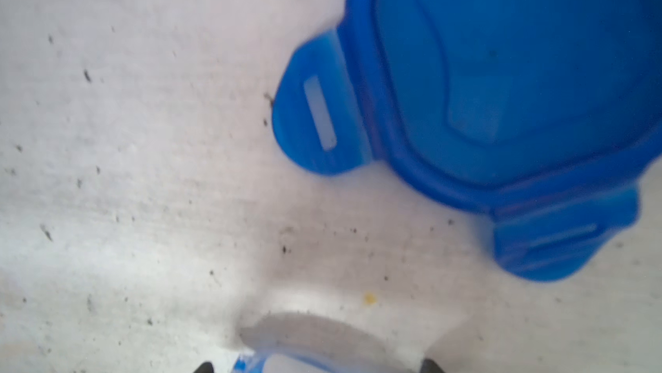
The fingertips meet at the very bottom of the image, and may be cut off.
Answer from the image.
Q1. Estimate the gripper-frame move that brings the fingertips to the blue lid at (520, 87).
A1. Right: 5 centimetres / up: 9 centimetres / forward: 1 centimetre.

